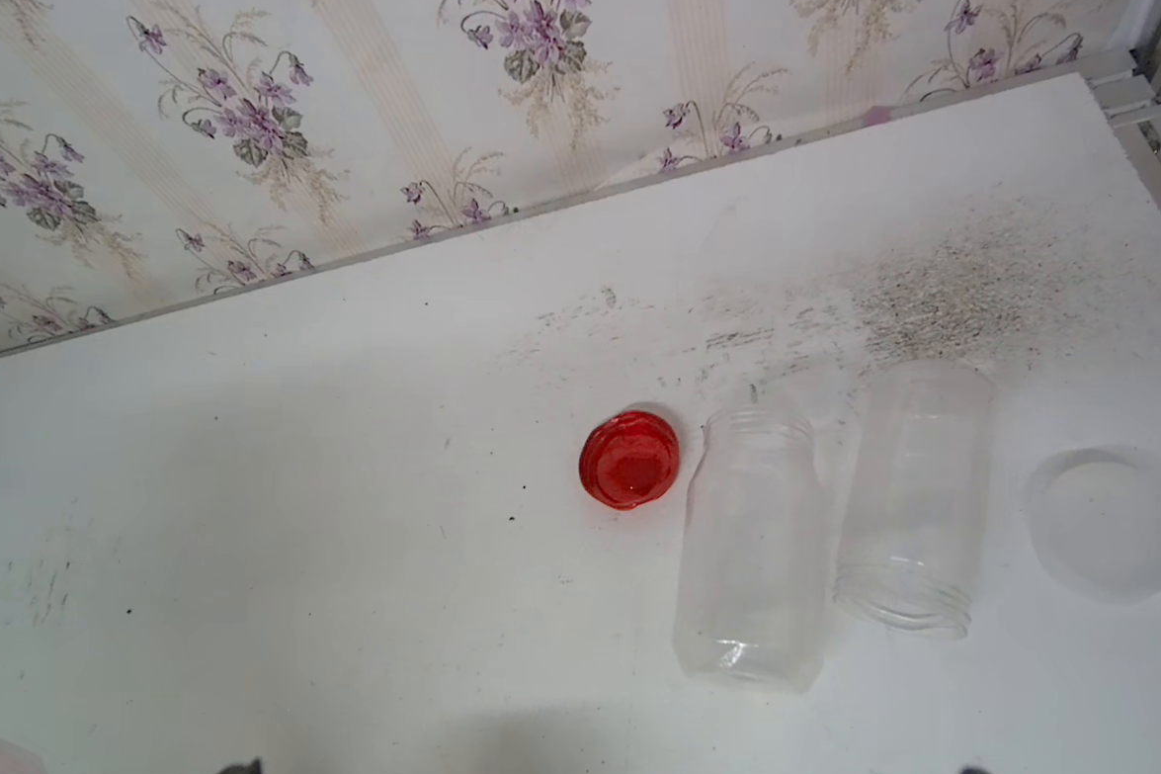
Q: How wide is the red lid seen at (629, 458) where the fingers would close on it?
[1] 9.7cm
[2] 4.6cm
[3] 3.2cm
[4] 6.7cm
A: [4] 6.7cm
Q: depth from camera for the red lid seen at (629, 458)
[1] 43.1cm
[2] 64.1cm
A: [1] 43.1cm
